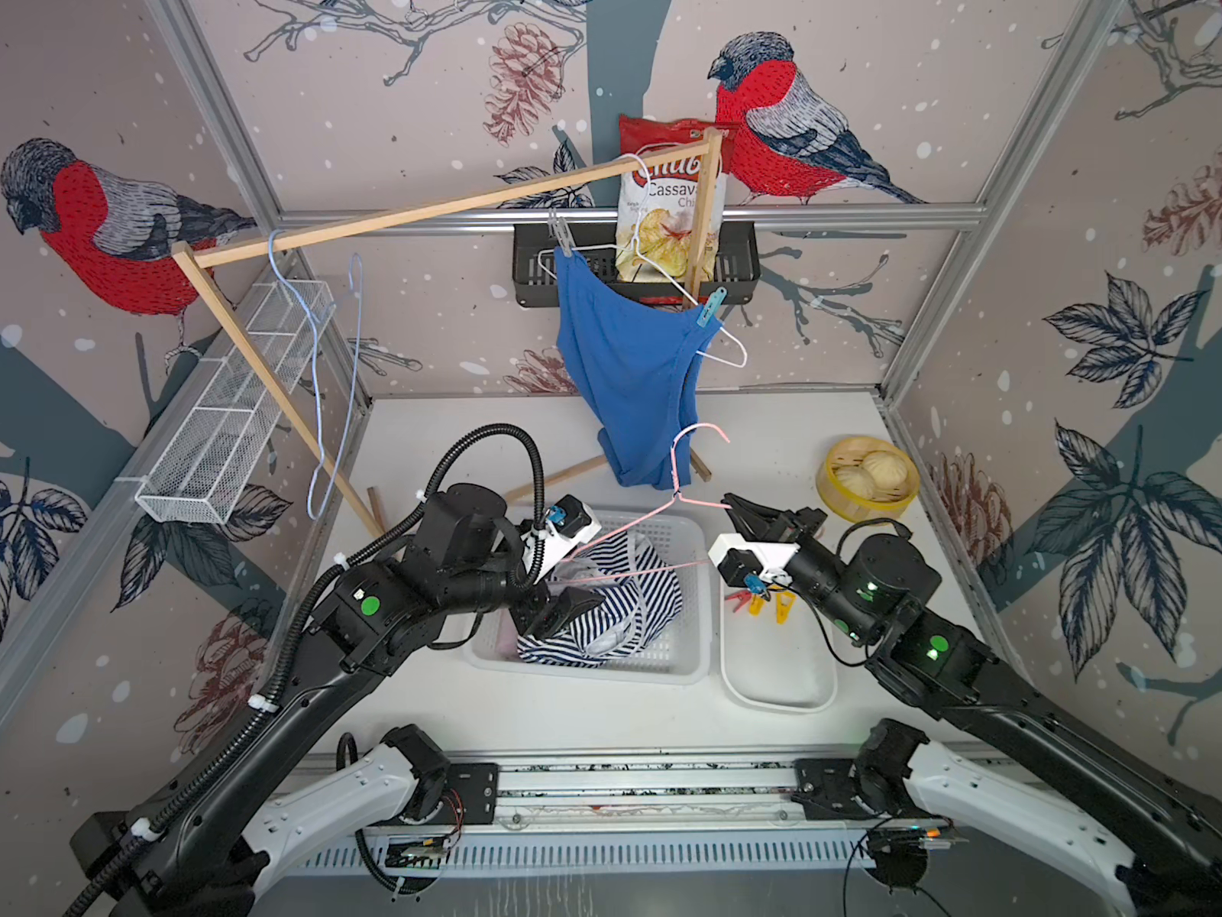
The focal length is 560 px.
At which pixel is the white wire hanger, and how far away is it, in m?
(635, 241), 0.915 m
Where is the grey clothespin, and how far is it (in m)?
(567, 244), 0.817 m
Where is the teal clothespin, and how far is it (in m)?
(712, 304), 0.708 m
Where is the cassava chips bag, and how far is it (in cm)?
(658, 211), 87.1 cm
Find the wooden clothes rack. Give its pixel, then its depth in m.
(190, 257), 0.530 m
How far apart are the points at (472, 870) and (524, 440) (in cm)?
58.7
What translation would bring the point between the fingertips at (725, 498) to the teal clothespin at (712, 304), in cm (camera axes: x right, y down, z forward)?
-0.8, -24.3, 4.1
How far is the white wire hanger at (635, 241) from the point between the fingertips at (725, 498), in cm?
47.7
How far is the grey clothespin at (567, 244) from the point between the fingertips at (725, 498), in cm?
43.6
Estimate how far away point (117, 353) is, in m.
0.688
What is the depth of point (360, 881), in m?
0.698
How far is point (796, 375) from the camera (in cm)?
127.9
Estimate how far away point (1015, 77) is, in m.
0.802
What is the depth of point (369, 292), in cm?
109.4
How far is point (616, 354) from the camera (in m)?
0.861
